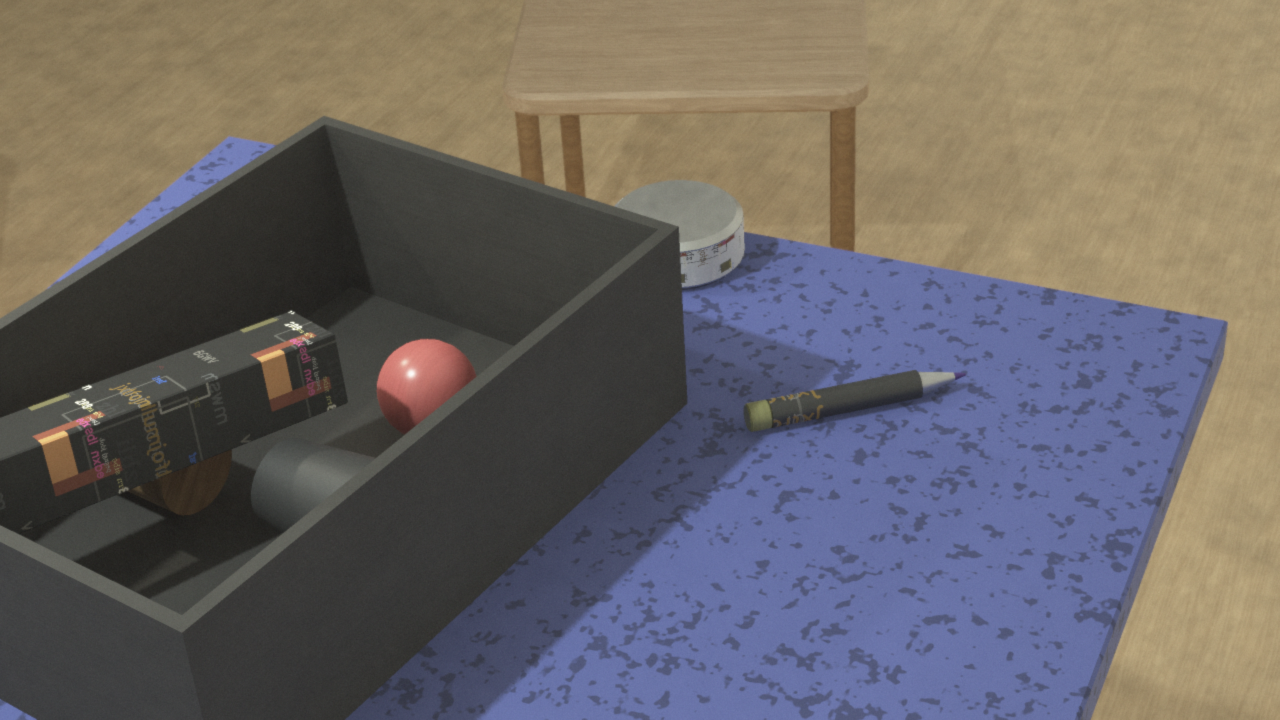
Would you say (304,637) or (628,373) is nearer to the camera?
(304,637)

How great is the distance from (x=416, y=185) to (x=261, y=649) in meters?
0.38

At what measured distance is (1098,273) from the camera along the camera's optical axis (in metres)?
2.90

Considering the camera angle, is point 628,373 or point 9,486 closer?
point 9,486

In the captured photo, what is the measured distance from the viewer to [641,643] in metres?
1.03

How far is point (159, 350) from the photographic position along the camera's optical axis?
1182 millimetres

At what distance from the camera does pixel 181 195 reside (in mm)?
1424

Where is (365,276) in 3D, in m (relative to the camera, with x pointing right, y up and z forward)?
(-0.173, 0.053, 1.297)

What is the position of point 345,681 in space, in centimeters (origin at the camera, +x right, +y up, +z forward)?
(-14.1, -15.4, 98.9)

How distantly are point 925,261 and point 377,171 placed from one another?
180.3 cm

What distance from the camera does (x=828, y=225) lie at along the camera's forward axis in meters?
3.04

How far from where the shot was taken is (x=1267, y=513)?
2457 mm

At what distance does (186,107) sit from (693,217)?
7.645ft

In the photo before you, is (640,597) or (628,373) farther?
(628,373)

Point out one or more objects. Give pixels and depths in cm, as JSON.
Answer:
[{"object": "marker", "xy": [843, 398], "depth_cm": 116.8}]

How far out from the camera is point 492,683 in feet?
3.32

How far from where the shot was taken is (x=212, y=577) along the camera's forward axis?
108.5 cm

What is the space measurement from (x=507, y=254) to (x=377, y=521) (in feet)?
0.91
